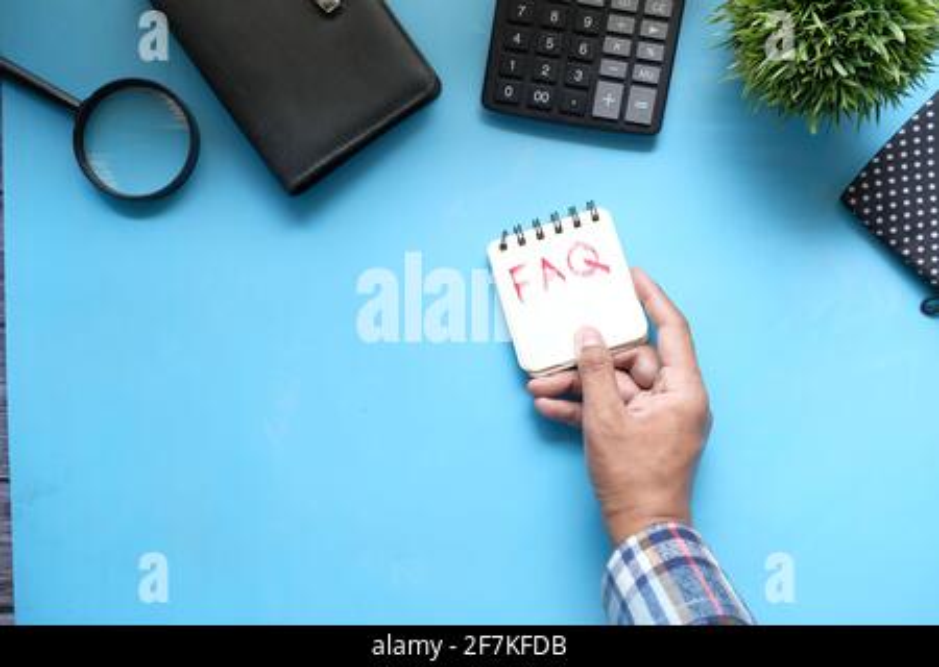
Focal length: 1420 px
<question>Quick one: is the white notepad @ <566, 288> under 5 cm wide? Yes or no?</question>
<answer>no</answer>
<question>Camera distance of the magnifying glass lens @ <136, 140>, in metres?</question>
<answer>about 0.927 m</answer>
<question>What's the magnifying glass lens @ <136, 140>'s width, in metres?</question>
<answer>about 0.072 m</answer>
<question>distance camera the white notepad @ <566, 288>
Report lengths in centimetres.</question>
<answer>about 91.7 cm</answer>
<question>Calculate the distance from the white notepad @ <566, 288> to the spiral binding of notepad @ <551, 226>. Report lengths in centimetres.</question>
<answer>about 4.2 cm</answer>
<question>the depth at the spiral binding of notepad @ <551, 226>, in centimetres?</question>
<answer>about 92.0 cm</answer>
